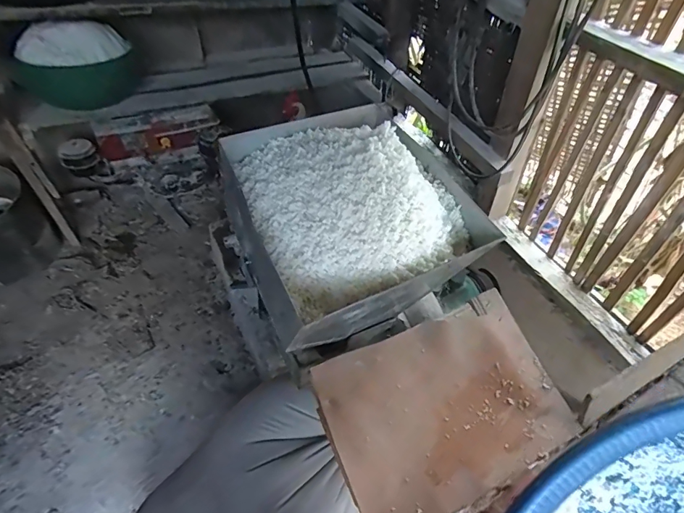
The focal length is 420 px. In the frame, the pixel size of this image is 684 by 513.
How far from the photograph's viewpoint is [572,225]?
4.998 feet

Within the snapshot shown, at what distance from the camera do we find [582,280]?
1.183 metres

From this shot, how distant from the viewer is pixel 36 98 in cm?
178.2

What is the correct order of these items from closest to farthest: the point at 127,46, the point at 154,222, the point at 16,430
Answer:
the point at 16,430
the point at 127,46
the point at 154,222

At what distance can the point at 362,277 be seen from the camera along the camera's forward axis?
39.8cm

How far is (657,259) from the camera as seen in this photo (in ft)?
4.073

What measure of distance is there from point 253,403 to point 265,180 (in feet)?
2.280

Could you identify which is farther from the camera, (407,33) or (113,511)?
(407,33)

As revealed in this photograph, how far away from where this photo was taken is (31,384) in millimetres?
1531

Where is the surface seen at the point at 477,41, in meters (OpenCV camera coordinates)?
(0.385, -0.605, 1.155)

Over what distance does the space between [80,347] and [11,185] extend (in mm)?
673

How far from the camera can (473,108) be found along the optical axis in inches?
47.57

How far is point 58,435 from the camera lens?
141.0 centimetres

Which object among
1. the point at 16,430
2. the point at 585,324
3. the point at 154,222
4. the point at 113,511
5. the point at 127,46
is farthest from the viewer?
the point at 154,222

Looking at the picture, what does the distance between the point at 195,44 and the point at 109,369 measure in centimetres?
135.6

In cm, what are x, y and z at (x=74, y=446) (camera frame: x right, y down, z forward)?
(-83.0, 59.4, 138.5)

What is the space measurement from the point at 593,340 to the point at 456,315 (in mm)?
750

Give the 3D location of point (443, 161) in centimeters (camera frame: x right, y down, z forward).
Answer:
(38.9, -36.4, 157.8)

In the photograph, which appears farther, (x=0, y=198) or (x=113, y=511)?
(x=0, y=198)

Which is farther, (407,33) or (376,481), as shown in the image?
(407,33)

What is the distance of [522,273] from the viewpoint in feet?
4.225

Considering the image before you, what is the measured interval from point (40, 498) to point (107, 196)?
4.282 feet

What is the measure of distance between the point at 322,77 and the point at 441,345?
1.450 metres
